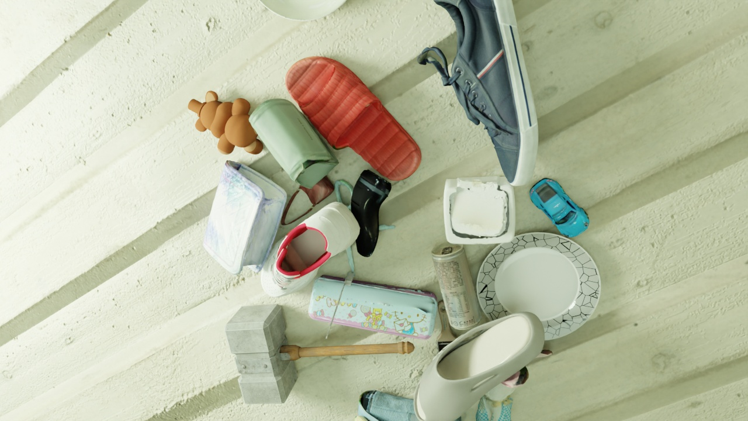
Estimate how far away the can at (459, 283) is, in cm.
86.6
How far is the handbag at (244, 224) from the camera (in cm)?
88.8
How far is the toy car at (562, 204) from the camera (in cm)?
80.7
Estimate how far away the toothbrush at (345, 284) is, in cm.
83.1
